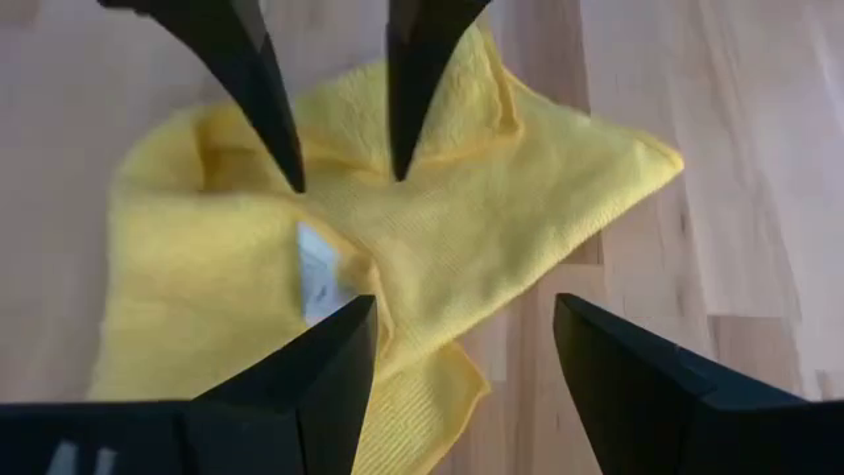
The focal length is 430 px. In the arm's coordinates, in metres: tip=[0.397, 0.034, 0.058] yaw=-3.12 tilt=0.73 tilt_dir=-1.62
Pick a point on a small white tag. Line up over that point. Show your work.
Small white tag: pixel (317, 280)
Spot straight below the gripper: (449, 339)
Error right in the picture ≈ -0.050 m
Error up in the picture ≈ 0.020 m
Picture right, in the arm's axes = (cos(yaw), sin(yaw)) = (cos(-3.12), sin(-3.12)) = (-1.000, -0.022)
Picture up, in the arm's axes = (-sin(yaw), cos(yaw)) = (0.022, -1.000)
Move = error right * picture right + error up * picture up = -0.050 * (-1.000, -0.022) + 0.020 * (0.022, -1.000) = (0.050, -0.019) m
Goal = tip + move = (0.397, 0.034) + (0.050, -0.019) = (0.447, 0.015) m
Length of the move = sqrt(0.050^2 + (-0.019)^2) = 0.053 m
Already lined up (within 0.02 m)? 0.053 >= 0.02, so no
